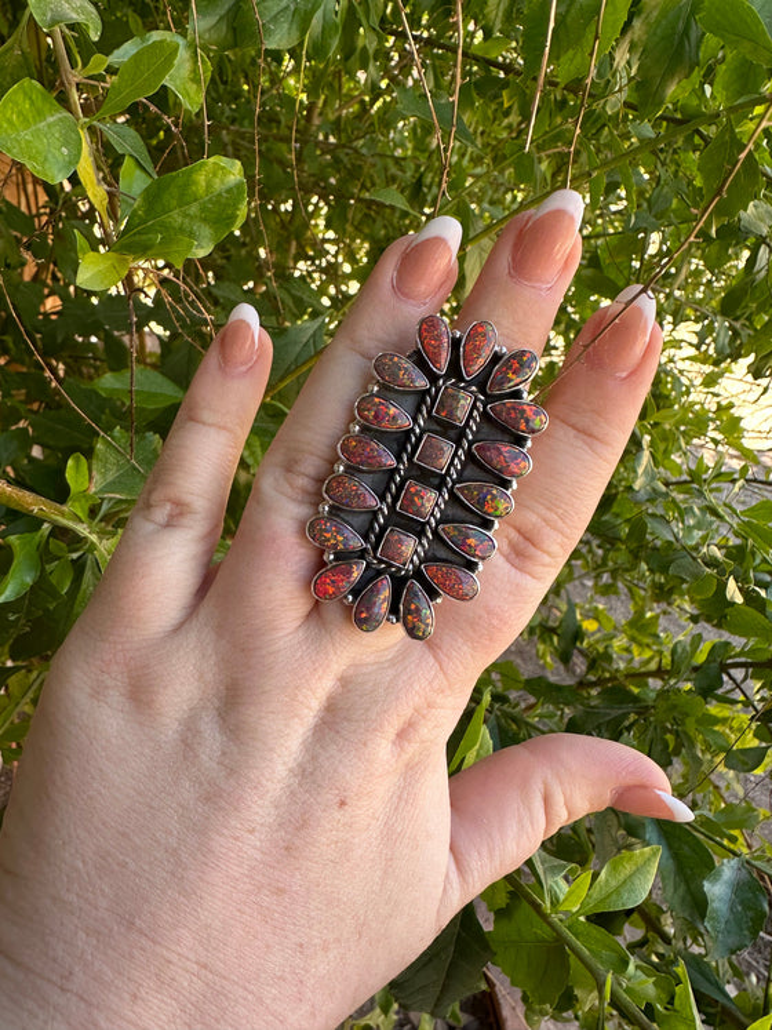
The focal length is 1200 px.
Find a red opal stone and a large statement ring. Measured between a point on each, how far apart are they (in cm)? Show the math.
Red opal stone: pixel (417, 612), depth ≈ 23.6 cm
Large statement ring: pixel (426, 475), depth ≈ 23.6 cm
Offset across the image ≈ 2.7 cm
Depth offset = 23.6 − 23.6 = 0.0 cm
Total distance = √(offset across the image² + depth offset²) = √(2.7² + 0.0²) = 2.7 cm
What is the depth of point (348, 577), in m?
0.233
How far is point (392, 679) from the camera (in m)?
0.245
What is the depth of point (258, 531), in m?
0.238
